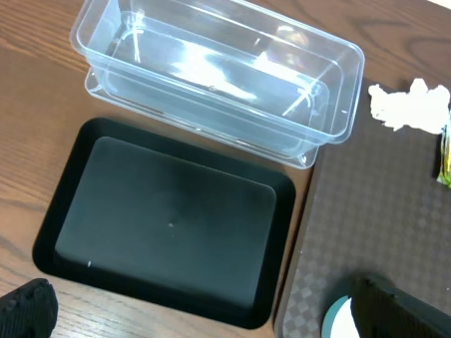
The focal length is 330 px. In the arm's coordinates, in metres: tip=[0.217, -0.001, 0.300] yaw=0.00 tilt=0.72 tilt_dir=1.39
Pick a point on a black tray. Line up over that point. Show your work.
Black tray: pixel (166, 225)
Going straight down, the gripper lands at: (159, 268)
Offset right in the image ≈ 0.006 m
Offset up in the image ≈ 0.051 m
Image right, in the arm's axes = (cos(yaw), sin(yaw)) = (cos(0.00), sin(0.00)) = (1.000, 0.000)
Image up, in the arm's axes = (-sin(yaw), cos(yaw)) = (0.000, 1.000)
Move = offset right × image right + offset up × image up = 0.006 × (1.000, 0.000) + 0.051 × (0.000, 1.000) = (0.006, 0.051) m
Target = tip + move = (0.217, -0.001) + (0.006, 0.051) = (0.223, 0.050) m
Length of the move = √(0.006² + 0.051²) = 0.051 m
Already lined up (within 0.02 m)? 0.051 ≥ 0.02, so no
